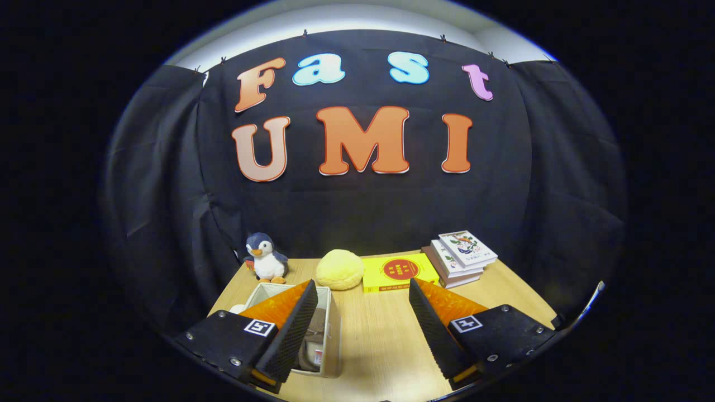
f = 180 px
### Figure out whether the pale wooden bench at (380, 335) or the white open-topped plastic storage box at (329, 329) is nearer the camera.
white open-topped plastic storage box

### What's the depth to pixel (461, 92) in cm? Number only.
58

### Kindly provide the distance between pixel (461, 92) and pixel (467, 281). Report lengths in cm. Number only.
92

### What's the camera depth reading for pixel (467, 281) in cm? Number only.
52

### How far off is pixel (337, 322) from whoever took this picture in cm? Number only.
37

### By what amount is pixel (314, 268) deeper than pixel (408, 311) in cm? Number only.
23

